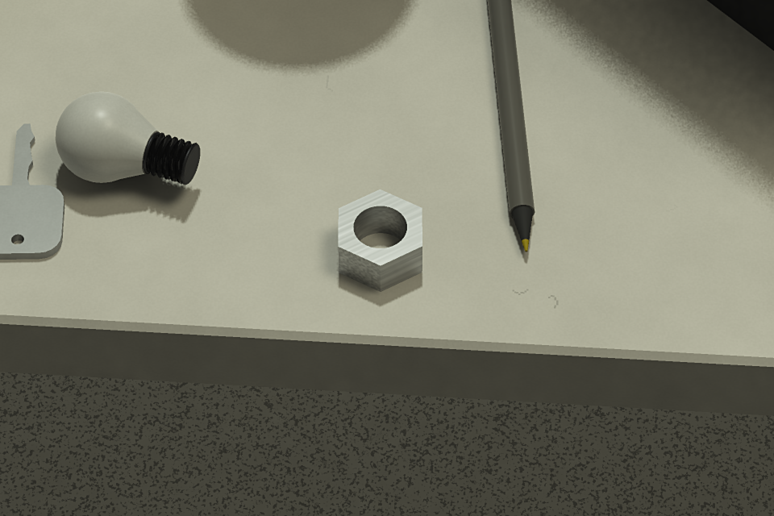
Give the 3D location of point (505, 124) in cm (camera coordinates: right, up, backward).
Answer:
(3.8, 4.2, -84.4)

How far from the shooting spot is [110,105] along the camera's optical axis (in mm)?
821

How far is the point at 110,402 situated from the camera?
5.755 feet

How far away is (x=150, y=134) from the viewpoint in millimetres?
822

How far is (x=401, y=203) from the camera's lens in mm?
815

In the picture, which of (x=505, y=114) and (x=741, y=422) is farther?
(x=741, y=422)

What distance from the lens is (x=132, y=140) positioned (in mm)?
819

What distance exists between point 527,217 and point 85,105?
0.463 ft

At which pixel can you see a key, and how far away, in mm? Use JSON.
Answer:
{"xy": [29, 209], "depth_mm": 828}

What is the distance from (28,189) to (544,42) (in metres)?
0.177

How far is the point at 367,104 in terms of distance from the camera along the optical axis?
0.858m

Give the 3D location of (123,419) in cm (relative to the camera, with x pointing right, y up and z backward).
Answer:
(-17.3, -10.6, -174.6)

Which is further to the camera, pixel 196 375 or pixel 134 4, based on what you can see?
pixel 134 4

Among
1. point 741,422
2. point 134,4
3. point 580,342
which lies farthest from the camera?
point 741,422

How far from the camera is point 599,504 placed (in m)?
1.706

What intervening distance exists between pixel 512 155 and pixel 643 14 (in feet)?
0.266

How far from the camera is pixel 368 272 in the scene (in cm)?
80.7
